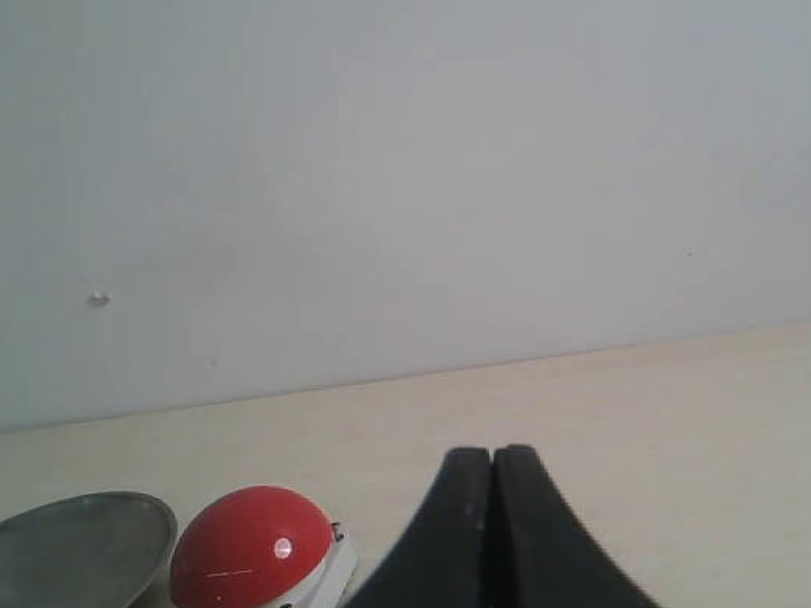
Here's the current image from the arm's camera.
The gripper should point straight at the red button. How far must it move in each in-plane direction? Tell me briefly. -> Roughly 118mm left and 194mm down.
How much more must the gripper move forward for its fingers to be level with the red button? Tell me briefly. -> About 240mm.
